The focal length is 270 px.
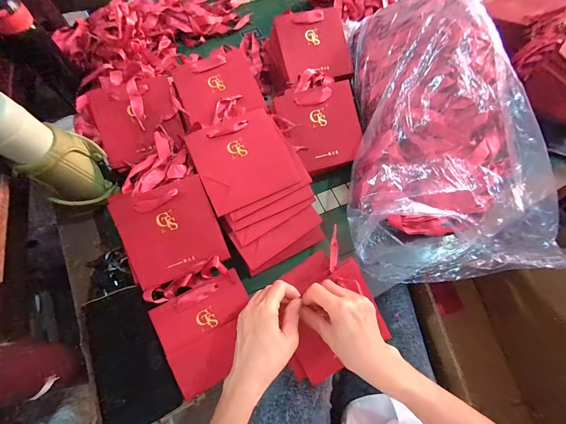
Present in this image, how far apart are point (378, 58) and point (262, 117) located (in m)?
0.261

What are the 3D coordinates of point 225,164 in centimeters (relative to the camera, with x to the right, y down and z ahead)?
(-8.9, -7.3, 41.8)

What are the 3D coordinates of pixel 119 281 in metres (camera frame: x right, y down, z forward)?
(-0.270, 0.115, 0.448)

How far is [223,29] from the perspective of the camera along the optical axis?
2.272 feet

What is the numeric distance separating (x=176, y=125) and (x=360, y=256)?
401 mm

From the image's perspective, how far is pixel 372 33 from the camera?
1.758 ft

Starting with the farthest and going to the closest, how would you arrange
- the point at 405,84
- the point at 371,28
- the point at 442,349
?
the point at 371,28
the point at 442,349
the point at 405,84

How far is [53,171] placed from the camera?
40.4 cm

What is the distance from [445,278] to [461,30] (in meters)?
0.407

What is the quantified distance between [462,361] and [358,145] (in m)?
0.869

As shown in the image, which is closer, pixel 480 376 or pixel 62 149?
pixel 62 149

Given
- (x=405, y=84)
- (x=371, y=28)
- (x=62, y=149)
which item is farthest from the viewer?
(x=371, y=28)

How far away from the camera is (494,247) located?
0.446 metres

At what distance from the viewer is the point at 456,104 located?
0.429m

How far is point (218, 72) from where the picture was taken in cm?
49.2

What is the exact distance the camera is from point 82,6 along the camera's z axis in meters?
0.810

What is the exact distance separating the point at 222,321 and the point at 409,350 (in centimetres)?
33.4

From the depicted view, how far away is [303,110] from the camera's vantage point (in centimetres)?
47.5

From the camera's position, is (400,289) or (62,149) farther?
(400,289)

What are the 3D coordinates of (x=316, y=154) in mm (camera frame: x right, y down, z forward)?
(59, -103, 483)

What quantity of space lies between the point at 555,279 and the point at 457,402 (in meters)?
0.548

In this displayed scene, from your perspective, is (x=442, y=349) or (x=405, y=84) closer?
(x=405, y=84)

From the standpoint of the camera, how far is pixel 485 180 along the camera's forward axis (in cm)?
43.2
